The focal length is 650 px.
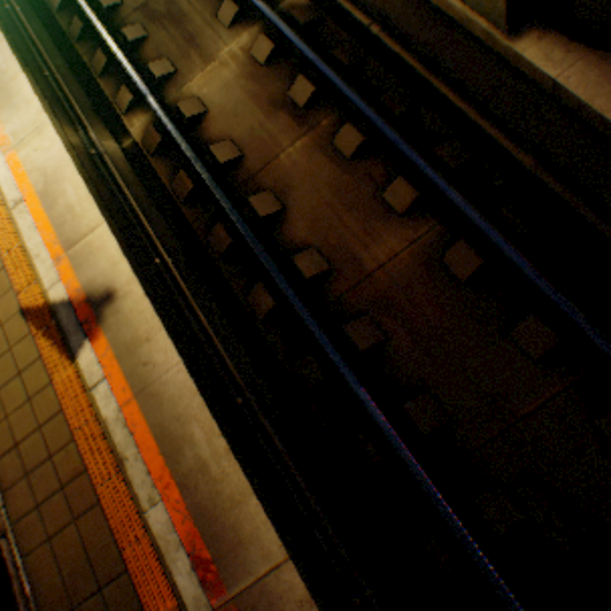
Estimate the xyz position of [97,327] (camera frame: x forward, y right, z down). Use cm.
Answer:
(703, -233, 25)

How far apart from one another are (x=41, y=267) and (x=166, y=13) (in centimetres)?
481

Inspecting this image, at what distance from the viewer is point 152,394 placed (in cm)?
666

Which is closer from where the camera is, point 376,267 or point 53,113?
point 376,267

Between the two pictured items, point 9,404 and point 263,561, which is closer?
point 263,561

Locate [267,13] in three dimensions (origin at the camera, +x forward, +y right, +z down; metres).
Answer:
(8.49, -0.52, -4.05)

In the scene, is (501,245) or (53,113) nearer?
(501,245)

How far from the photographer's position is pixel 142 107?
9168 mm

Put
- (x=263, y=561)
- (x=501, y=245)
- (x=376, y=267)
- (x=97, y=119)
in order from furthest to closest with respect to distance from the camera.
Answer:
(x=97, y=119) → (x=376, y=267) → (x=501, y=245) → (x=263, y=561)

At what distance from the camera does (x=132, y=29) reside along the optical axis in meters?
9.50

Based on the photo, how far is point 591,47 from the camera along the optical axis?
6.26m

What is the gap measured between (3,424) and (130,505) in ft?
6.14

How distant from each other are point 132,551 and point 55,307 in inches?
107

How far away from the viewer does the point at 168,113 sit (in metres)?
8.80

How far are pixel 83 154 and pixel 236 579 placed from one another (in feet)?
18.3

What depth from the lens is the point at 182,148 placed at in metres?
8.34

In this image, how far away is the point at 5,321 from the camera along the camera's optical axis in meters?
7.39

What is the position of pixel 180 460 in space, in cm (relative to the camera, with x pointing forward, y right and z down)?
(642, -125, 146)

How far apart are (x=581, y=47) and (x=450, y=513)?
175 inches

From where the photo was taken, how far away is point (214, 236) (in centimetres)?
819

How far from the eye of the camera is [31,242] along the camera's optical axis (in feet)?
24.8

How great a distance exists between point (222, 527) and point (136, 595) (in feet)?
3.40

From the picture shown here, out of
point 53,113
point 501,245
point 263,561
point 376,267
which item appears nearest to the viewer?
point 263,561
